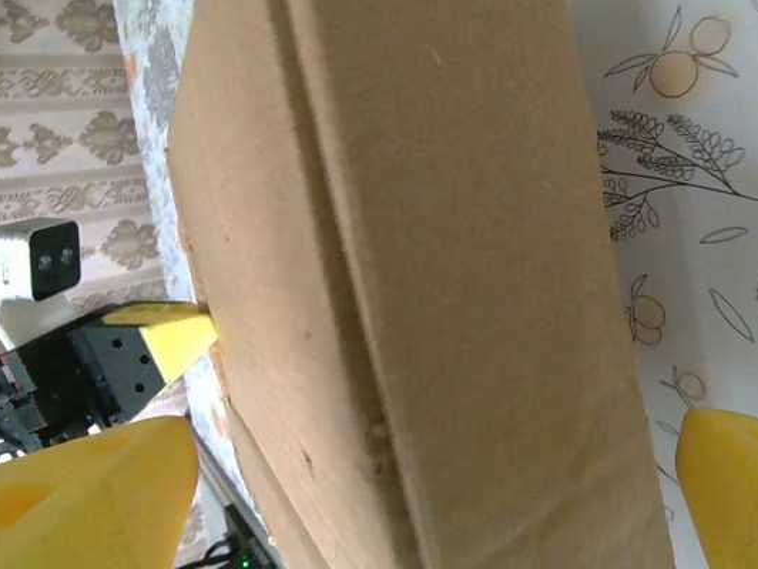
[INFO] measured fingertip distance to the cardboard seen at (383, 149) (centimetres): 5
